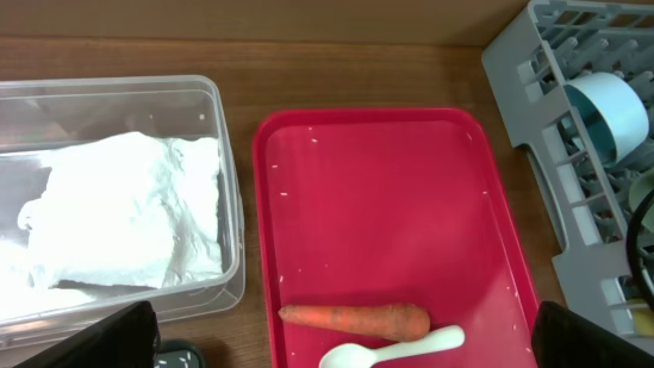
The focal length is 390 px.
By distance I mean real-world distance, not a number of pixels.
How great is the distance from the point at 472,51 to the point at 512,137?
149mm

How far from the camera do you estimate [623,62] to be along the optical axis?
0.564 m

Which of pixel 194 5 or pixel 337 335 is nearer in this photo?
pixel 337 335

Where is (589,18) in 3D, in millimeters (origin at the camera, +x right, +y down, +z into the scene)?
(376, -237, 528)

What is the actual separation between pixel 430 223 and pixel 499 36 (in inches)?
11.57

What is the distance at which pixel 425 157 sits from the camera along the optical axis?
48.0 centimetres

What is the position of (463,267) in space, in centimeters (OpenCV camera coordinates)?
(15.8, 9.6, 43.6)

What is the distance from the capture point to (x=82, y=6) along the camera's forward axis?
0.422 m

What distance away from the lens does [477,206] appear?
0.469 meters

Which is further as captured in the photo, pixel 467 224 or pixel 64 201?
pixel 467 224

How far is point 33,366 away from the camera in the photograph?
0.215ft

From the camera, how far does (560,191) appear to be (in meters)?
0.444

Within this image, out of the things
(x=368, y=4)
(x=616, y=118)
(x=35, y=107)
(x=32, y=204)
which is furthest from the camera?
(x=368, y=4)

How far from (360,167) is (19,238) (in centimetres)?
34.1

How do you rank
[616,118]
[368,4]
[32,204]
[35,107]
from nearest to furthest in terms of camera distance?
[35,107], [32,204], [616,118], [368,4]

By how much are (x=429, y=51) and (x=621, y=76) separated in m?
0.291

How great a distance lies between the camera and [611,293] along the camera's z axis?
1.285 ft

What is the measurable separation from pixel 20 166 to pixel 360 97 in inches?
14.54

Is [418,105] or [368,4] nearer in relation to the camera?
[368,4]

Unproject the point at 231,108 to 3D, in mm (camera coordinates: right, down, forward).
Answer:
(-111, -88, 461)

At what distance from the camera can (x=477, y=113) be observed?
1.721ft

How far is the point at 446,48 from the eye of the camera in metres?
0.559

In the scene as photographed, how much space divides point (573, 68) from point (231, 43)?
483 millimetres
